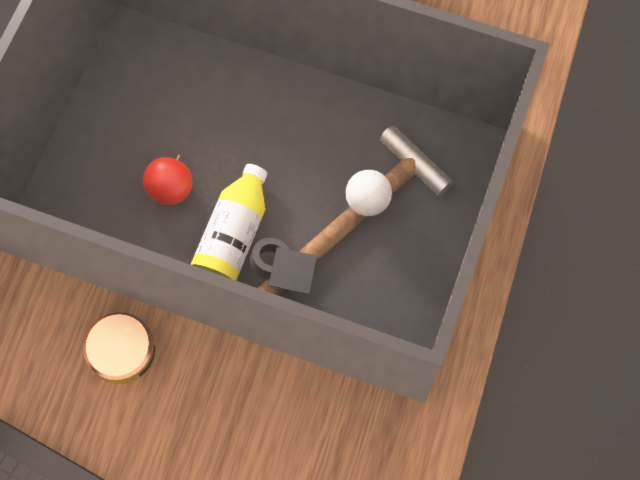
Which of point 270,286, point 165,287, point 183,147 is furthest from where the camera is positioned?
point 183,147

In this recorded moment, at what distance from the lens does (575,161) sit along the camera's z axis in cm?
210.2

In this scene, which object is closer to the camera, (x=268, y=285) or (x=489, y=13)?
(x=268, y=285)

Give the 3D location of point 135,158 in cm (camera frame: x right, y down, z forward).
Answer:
(-24.7, -10.9, 139.6)

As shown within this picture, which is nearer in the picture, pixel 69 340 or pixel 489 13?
pixel 69 340

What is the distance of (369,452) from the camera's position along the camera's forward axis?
1267 millimetres

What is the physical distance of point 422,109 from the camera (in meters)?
1.413

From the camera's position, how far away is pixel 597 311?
1.999 metres

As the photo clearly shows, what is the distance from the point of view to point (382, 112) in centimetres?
141.2

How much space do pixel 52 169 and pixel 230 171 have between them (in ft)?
0.781

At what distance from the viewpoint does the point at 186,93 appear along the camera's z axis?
142.7cm

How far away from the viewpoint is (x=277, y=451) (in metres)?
1.270

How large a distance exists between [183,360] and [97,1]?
1.640 feet

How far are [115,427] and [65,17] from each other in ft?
1.709

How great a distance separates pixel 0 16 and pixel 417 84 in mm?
1215

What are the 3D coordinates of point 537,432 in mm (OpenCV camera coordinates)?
(401, 355, 1927)

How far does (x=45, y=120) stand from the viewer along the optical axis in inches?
54.08
